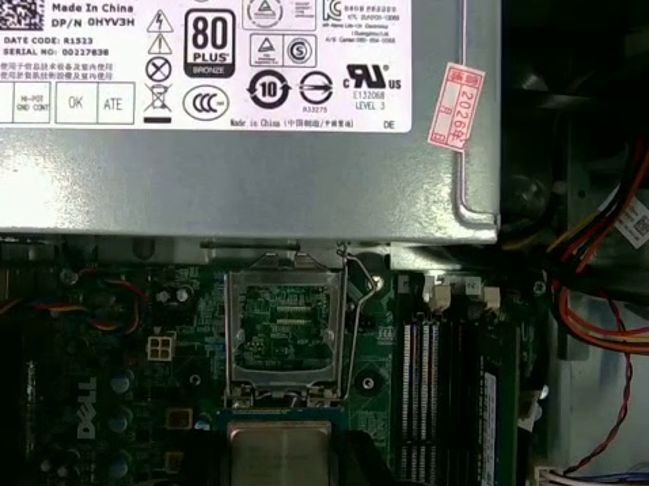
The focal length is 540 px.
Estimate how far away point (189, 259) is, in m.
0.240
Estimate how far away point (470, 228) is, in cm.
9.4
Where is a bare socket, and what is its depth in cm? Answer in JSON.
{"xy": [287, 329], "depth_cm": 23.5}
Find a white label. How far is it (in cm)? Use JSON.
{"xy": [189, 21], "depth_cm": 9.3}
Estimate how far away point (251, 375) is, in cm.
23.1
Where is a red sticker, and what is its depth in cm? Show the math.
Location: (454, 106)
Endpoints: (446, 147), (466, 67)
Size in the image = √((466 − 446)² + (147 − 67)²) = 82 px
Physical size ≈ 1.5 cm
Distance from the camera = focal length × physical size ÷ size in the image = 540 × 1.5 ÷ 82 = 9.9 cm
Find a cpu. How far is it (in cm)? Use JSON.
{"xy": [280, 481], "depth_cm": 15.3}
